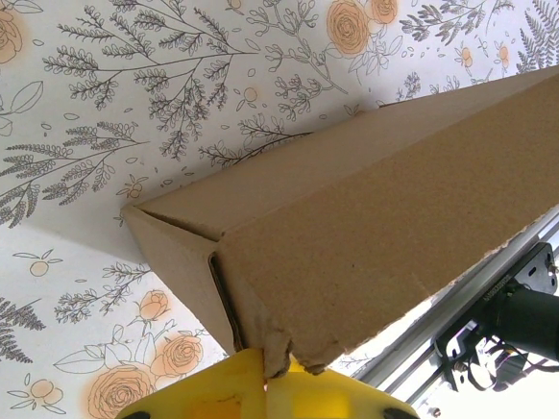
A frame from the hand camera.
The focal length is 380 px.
> how much sideways and how much vertical for the gripper to target the cardboard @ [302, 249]
Measure in centimeters. Positive means right and down.
1, -3
> Moving forward 2 centimeters along where it's aimed, does the hand stay short of the cardboard? (Y/N)
N
